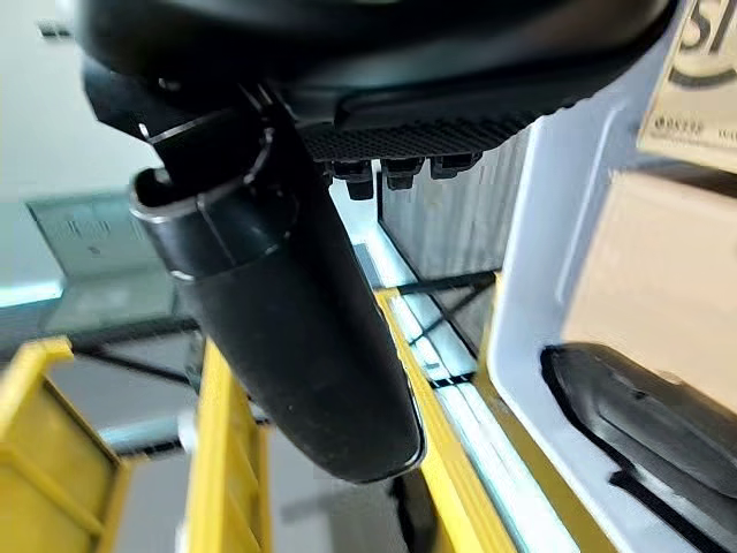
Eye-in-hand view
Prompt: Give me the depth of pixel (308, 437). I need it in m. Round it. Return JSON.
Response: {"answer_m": 0.07}

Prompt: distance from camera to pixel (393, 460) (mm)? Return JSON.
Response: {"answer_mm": 78}

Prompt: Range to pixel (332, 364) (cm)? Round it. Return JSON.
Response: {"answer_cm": 6}

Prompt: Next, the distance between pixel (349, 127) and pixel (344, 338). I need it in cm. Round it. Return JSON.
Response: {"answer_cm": 3}

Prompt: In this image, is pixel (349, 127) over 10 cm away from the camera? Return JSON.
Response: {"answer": false}

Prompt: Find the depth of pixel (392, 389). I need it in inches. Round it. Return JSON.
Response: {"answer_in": 3}

